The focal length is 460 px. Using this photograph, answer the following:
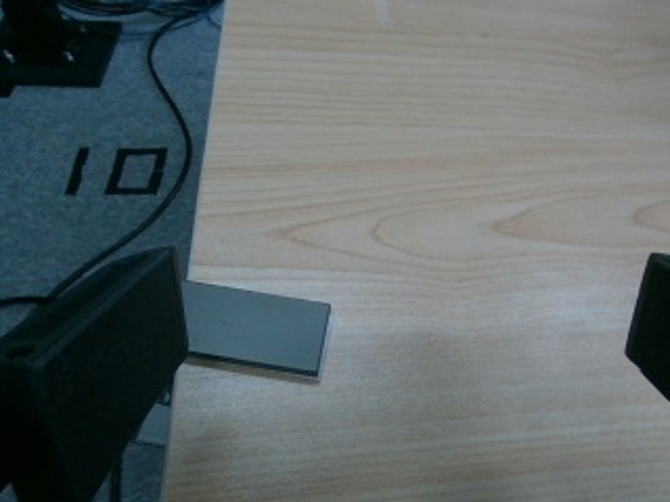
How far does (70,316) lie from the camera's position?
0.064m

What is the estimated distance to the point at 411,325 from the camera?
0.423 ft

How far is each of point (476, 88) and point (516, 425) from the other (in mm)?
149

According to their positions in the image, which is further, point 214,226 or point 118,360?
point 214,226

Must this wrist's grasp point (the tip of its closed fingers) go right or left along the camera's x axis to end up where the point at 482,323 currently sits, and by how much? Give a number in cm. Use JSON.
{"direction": "right", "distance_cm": 2.6}

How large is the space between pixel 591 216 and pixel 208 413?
142mm

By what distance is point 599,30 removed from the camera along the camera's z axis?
246 mm

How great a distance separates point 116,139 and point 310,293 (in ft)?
3.802

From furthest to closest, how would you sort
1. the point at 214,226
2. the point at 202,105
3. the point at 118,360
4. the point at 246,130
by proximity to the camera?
the point at 202,105 > the point at 246,130 > the point at 214,226 > the point at 118,360

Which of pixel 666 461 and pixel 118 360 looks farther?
pixel 666 461

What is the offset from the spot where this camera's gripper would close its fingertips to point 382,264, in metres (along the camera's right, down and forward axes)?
(-0.002, -0.003, 0.029)

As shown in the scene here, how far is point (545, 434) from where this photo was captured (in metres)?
0.112

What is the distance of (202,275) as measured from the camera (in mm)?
137

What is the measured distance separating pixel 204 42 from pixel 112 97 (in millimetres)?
345

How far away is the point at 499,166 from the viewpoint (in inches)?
6.75

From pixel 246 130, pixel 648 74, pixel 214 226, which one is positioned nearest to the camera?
pixel 214 226

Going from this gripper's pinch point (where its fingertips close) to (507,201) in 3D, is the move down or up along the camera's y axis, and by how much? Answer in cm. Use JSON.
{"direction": "up", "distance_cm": 2.5}

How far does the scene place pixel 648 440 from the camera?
4.38 inches

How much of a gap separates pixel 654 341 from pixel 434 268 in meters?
0.068

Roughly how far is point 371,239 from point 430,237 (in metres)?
0.020

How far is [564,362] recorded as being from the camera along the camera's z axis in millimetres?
123

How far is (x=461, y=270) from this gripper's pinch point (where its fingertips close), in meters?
0.036

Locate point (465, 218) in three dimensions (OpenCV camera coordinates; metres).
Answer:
(0.045, -0.011, 0.154)

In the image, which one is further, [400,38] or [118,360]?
[400,38]

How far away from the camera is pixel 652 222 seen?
0.518ft

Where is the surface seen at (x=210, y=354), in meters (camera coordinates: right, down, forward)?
(-0.032, 0.027, 0.119)

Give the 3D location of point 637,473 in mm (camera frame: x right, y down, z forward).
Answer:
(75, 55, 106)
